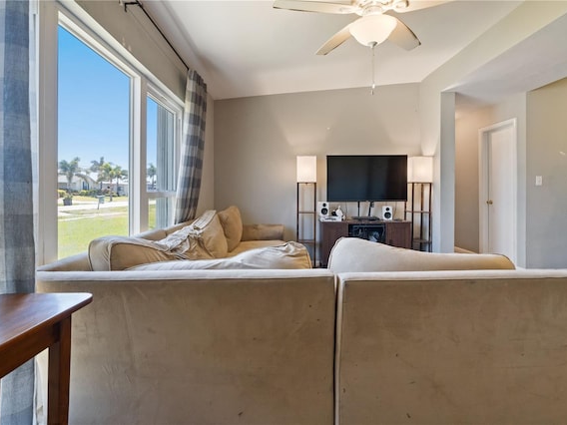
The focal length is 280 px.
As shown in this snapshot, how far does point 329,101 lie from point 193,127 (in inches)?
84.0

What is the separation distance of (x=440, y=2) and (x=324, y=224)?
98.4 inches

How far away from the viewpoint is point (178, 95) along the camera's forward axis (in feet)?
9.48

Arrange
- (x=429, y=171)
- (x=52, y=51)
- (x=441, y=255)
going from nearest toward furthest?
(x=441, y=255) < (x=52, y=51) < (x=429, y=171)

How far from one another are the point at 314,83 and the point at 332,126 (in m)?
0.65

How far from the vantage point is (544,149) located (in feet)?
11.3

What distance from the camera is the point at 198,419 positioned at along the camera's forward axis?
960 millimetres

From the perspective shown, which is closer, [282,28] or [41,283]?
[41,283]

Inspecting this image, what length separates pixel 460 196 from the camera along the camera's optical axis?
4.42 metres

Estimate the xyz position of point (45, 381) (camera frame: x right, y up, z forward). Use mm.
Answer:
(-912, -648, 1078)

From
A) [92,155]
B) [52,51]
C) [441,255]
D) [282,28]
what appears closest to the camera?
[441,255]

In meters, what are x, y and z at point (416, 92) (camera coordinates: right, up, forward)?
(1.95, 1.76, 4.05)

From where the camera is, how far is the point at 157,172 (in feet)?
8.96

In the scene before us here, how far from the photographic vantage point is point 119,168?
2.09 meters

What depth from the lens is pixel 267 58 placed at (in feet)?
9.73

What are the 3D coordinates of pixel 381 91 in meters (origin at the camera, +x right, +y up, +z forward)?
(1.44, 1.78, 4.07)

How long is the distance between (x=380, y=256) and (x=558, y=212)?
386 centimetres

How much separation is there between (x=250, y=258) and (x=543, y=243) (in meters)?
4.10

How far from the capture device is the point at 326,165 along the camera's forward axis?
13.0 feet

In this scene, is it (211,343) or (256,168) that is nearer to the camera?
(211,343)

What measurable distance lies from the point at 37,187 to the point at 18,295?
2.27ft

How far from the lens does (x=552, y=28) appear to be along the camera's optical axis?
2148mm

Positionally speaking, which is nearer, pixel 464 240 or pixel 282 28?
pixel 282 28
